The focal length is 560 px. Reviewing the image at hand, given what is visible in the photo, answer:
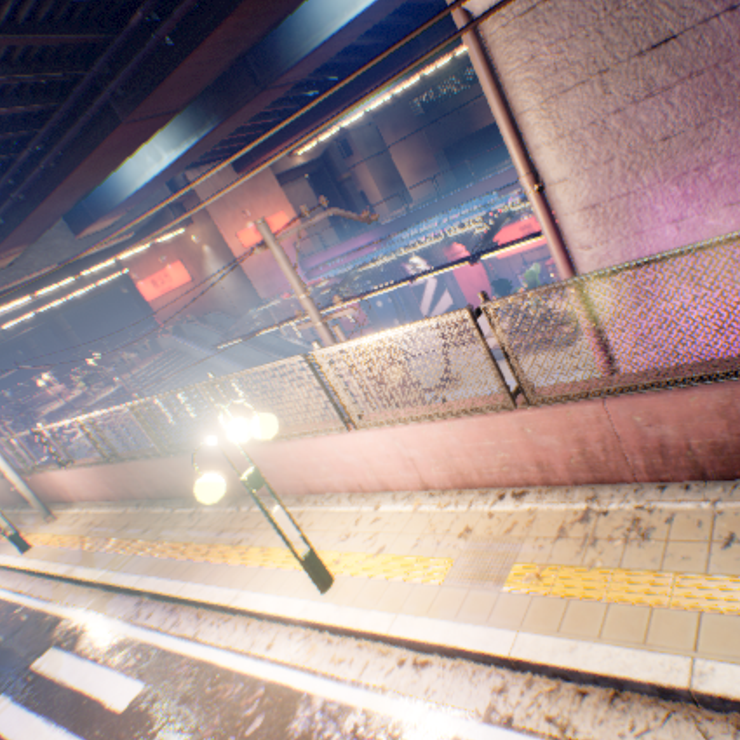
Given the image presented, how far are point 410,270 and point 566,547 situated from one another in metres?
30.6

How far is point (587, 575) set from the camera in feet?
15.2

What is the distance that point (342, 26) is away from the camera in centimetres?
1627

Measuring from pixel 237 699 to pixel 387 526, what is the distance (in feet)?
7.63

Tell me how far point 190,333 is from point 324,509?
3386 cm

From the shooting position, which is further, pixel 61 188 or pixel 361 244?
pixel 361 244

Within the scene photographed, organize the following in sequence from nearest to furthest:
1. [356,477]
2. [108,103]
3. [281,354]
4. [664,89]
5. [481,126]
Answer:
[664,89], [356,477], [108,103], [281,354], [481,126]

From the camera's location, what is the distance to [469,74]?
47248 mm

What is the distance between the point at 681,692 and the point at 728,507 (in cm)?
167

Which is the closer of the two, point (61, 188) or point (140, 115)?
point (140, 115)

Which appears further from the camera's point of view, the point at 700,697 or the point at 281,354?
the point at 281,354

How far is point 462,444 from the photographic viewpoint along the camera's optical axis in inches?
248

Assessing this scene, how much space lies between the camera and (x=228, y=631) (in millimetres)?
7176

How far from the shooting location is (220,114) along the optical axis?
68.0ft

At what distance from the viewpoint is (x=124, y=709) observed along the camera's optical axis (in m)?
6.95

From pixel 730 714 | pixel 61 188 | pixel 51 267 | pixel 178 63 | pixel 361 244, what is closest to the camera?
pixel 730 714

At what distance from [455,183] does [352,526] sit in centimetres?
5063

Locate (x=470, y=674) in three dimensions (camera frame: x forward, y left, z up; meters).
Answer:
(4.69, -0.88, -2.57)

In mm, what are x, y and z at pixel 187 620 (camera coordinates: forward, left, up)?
(7918, 2380, -3350)

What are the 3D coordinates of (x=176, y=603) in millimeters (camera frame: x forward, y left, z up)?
(8462, 2687, -3325)

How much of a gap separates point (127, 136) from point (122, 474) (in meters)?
10.0

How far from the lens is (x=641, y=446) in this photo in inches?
195

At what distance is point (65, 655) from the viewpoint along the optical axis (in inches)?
351
